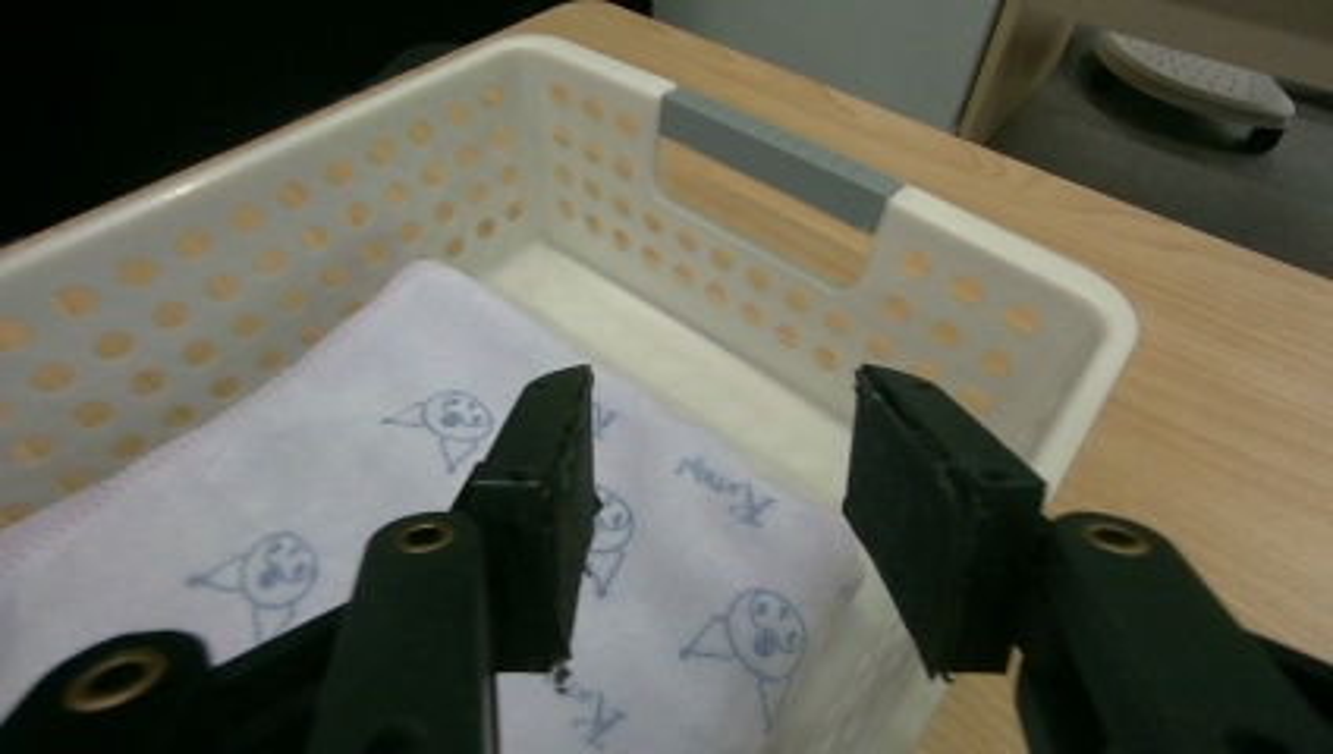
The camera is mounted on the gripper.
Suppose you trimmed away the left half of the picture. Would most of the white perforated plastic basket at pixel 1007,296 remain?
yes

If this photo were mirrored side-to-side, on which side of centre would the white perforated plastic basket at pixel 1007,296 be: left or right?
left

